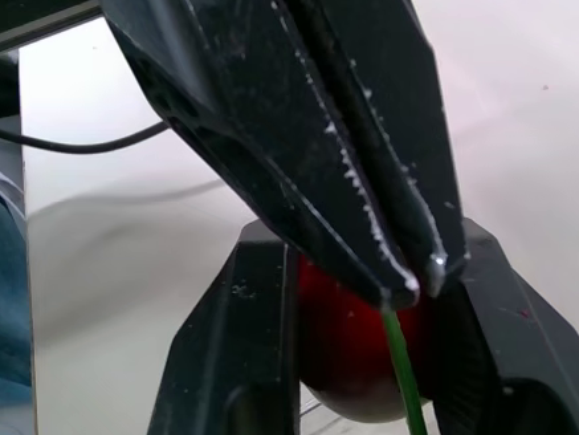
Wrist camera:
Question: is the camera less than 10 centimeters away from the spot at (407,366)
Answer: Yes.

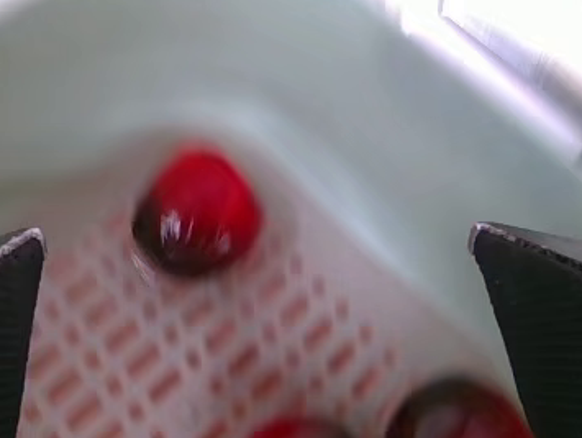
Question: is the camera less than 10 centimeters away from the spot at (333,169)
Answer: No.

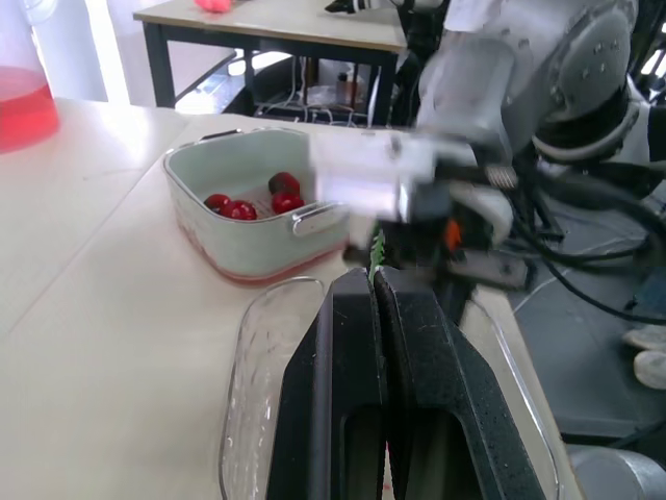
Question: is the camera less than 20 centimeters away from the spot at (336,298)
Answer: Yes.

